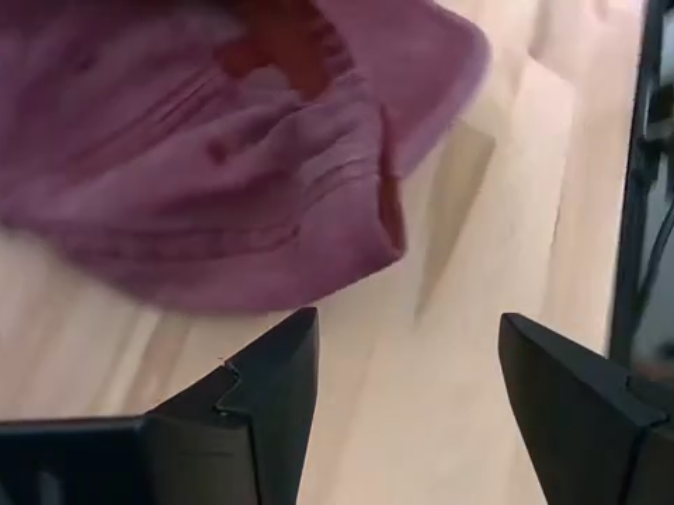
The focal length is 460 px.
[request] Please tell me the depth of point column 120, row 170 as seen from the camera.
[reply] 0.176 m
[request] What's the camera's distance to point column 552, row 309?
[reply] 0.255 m
[request] Which one is closer to the lens, point column 375, row 234 or point column 549, row 458, in this image?
[reply] point column 549, row 458
